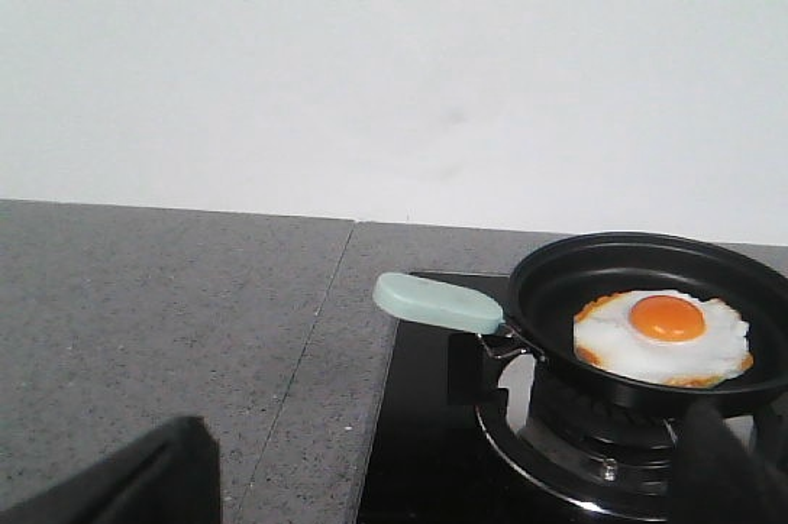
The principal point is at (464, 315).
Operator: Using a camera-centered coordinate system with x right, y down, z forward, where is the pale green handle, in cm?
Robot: [-2.4, -0.8, 32.1]
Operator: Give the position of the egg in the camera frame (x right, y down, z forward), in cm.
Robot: [10.2, 1.1, 37.9]
